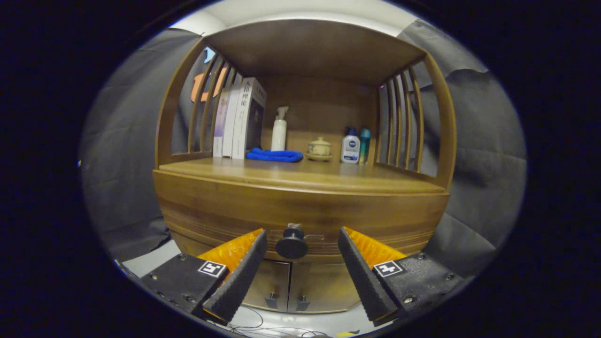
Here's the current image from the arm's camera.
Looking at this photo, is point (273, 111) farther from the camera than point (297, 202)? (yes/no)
yes
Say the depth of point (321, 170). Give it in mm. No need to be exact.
Along the camera's viewing axis, point (321, 170) is 298 millimetres out.
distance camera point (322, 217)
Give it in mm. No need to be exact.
Relative to the camera, point (322, 217) sits at a depth of 182 millimetres.
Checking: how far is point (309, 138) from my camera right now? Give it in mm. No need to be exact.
In camera coordinates, point (309, 138) has a depth of 516 millimetres.
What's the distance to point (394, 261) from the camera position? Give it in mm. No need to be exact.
As far as I can tell, point (394, 261) is 66 millimetres from the camera.
